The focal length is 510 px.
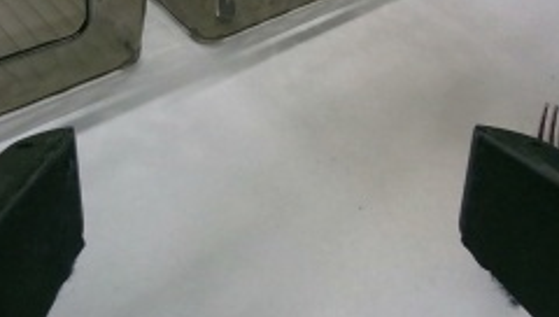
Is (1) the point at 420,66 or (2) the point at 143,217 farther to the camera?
(1) the point at 420,66

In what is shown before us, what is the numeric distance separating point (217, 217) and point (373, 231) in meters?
0.067

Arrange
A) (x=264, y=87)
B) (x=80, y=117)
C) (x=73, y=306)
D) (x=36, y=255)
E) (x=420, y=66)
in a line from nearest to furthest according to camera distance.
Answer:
(x=36, y=255), (x=73, y=306), (x=80, y=117), (x=264, y=87), (x=420, y=66)

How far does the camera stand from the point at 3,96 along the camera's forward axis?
7.61 inches

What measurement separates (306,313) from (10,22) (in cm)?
19.5

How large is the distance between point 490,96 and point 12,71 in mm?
258

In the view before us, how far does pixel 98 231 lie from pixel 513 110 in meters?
0.242

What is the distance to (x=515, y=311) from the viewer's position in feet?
0.712

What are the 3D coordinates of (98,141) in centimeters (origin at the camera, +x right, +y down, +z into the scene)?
(-7.7, -0.7, 21.0)

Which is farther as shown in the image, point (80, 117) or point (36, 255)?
point (80, 117)

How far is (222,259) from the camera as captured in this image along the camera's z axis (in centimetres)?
19.3

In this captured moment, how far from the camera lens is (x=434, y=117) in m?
0.282

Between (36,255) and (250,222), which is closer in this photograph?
(36,255)

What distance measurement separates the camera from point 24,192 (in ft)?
0.238

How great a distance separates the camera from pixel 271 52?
279mm

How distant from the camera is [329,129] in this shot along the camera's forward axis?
254 mm

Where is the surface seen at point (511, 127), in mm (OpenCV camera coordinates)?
(129, -18, 295)

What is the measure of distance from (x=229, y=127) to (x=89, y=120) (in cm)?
6.3

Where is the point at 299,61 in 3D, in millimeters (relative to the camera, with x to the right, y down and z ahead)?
(11, -54, 281)

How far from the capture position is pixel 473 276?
22.2 cm

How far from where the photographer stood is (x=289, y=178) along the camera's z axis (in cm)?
22.7

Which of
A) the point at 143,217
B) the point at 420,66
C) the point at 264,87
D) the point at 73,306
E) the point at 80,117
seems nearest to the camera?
the point at 73,306

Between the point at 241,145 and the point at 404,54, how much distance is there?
136 mm
